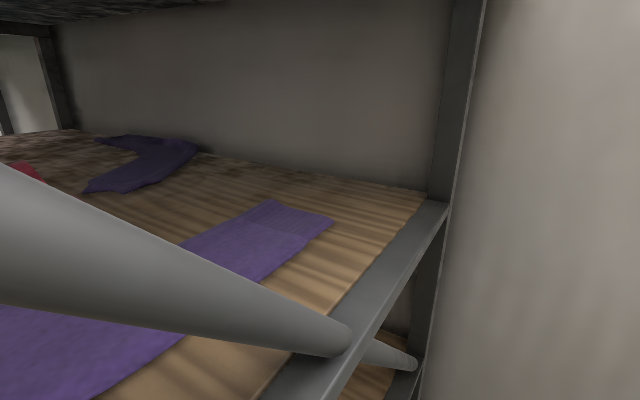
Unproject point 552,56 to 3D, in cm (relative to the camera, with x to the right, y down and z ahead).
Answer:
(21.3, -13.1, 29.8)

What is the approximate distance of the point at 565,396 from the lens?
0.39m

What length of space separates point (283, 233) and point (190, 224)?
0.09 m

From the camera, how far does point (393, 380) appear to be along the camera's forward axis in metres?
0.40

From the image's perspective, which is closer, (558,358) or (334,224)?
(334,224)

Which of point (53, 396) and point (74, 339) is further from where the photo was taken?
point (74, 339)

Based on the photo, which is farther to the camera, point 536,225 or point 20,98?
point 20,98

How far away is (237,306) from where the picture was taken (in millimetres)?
82

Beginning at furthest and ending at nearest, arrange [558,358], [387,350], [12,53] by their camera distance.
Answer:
[12,53] > [558,358] > [387,350]

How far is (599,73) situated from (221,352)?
1.211 feet

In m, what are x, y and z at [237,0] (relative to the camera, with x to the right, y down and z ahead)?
(-0.115, -0.279, 0.454)

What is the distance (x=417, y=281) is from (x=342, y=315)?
0.24 m

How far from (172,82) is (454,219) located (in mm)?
515

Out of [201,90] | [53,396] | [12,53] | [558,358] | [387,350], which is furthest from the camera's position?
[12,53]

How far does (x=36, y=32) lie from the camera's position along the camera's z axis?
70.0 cm

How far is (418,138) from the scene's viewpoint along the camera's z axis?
1.255ft

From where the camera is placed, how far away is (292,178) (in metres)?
0.43

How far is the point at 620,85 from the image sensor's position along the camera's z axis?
280 millimetres

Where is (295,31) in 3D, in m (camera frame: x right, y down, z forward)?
(-0.032, -0.219, 0.423)

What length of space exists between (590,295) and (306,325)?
14.46 inches

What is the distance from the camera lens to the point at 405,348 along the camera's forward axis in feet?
1.46

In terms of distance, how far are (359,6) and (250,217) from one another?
272 millimetres

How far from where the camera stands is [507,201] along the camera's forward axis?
1.160 ft
